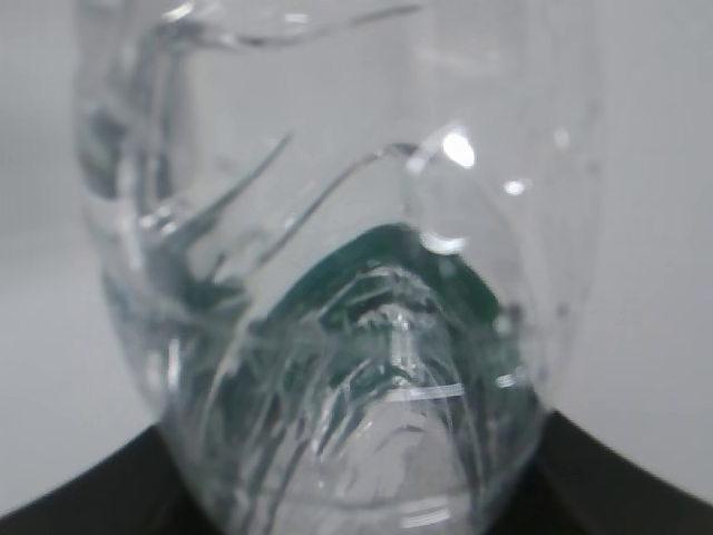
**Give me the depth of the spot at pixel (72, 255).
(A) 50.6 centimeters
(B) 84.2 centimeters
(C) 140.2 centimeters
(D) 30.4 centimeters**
(D) 30.4 centimeters

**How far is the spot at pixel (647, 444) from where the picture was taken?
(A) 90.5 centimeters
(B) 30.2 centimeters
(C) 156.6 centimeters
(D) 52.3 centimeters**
(B) 30.2 centimeters

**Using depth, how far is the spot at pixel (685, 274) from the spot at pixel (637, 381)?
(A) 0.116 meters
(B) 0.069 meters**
(B) 0.069 meters

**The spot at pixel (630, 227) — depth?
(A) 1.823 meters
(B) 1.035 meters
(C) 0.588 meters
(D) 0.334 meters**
(D) 0.334 meters

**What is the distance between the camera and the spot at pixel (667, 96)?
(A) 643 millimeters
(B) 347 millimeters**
(B) 347 millimeters

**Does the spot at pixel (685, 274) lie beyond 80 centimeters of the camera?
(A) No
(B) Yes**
(A) No

